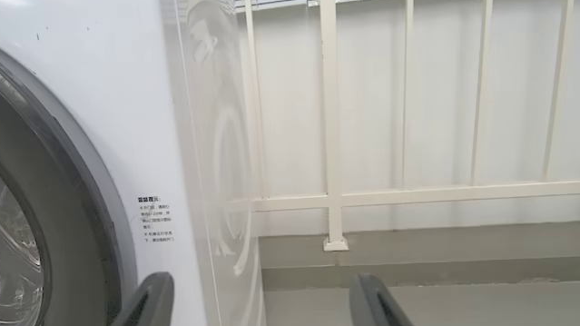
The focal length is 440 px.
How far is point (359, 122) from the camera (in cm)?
124.6
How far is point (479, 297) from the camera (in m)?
1.093
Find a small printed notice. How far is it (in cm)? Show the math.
Pixel: (157, 224)
Endpoints: (155, 196), (157, 242)
Apparent span = √((157 - 155)² + (242 - 196)²) = 46 px
Physical span ≈ 4.5 cm
Depth = focal length × physical span / apparent span = 440 × 4.5 / 46 = 43.0 cm
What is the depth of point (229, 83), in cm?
61.5
